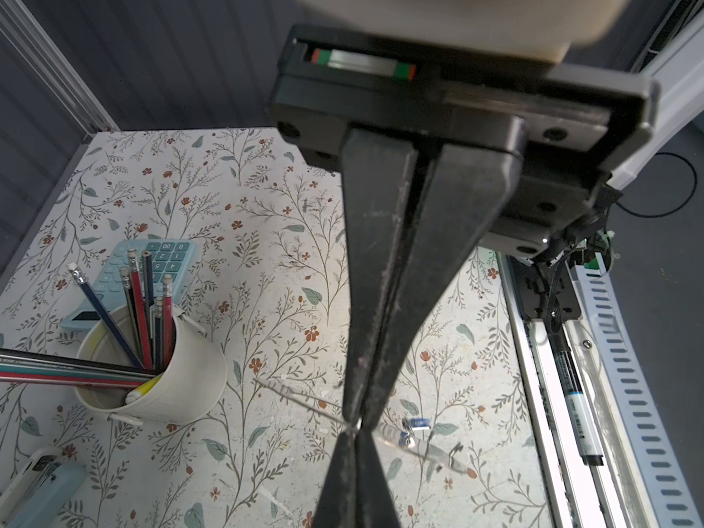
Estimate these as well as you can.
Prompt: At what distance from the camera does the surface at [467, 419] appear? Round it.
Response: Around 0.35 m.

Prompt: Along the viewing direction, how far away is the surface at [265, 41]? Round it.
Response: It's 0.53 m away.

Prompt: Distance from the surface at [265, 41] to the surface at [503, 277]? Round it.
Response: About 0.51 m, straight-line.

Prompt: From this vantage point, how far off is the surface at [233, 97]? Round it.
Response: That's 0.61 m.

Prompt: How much distance separates the camera from the surface at [248, 464]? Round it.
Response: Its depth is about 0.34 m.

